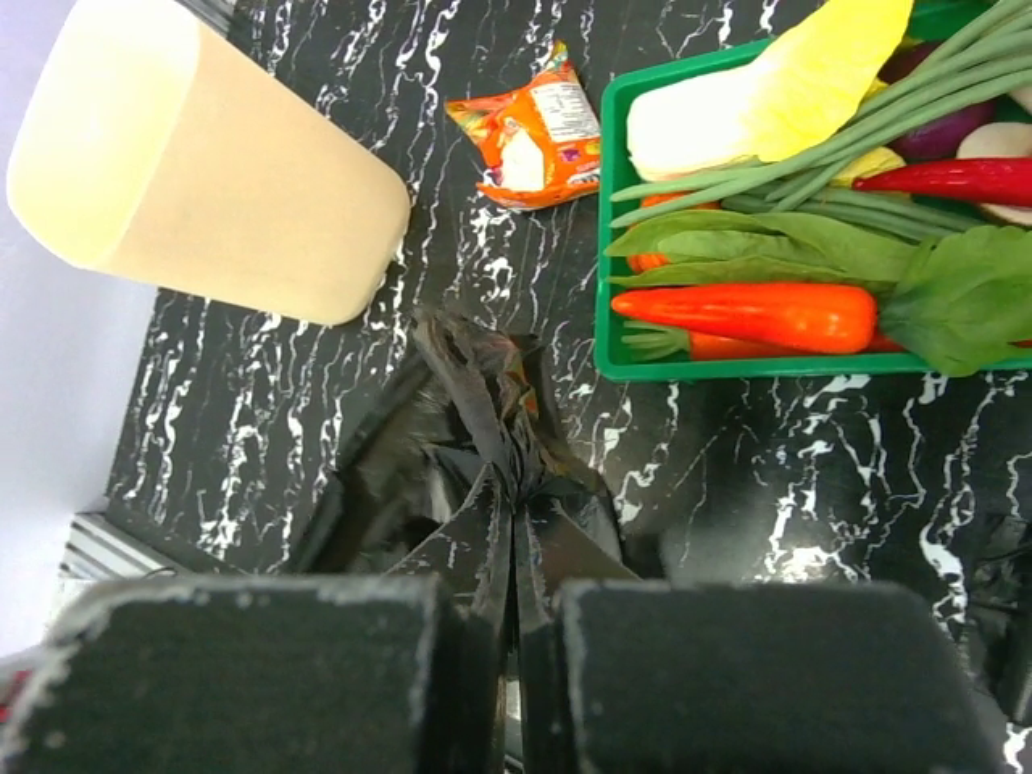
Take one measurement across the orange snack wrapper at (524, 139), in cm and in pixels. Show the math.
Real size ≈ 11.0 cm
Endpoints: (484, 157), (592, 110)
Apparent size = √((592 - 484)² + (157 - 110)²) = 118 px
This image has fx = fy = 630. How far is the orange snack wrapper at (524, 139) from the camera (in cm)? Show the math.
Distance = focal length · real size / apparent size = 630 · 11.0 / 118 = 58.7 cm
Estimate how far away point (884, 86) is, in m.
0.382
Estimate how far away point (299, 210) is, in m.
0.539
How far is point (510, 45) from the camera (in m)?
0.635
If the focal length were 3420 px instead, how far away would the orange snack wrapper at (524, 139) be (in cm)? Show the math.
Distance = focal length · real size / apparent size = 3420 · 11.0 / 118 = 318.8 cm
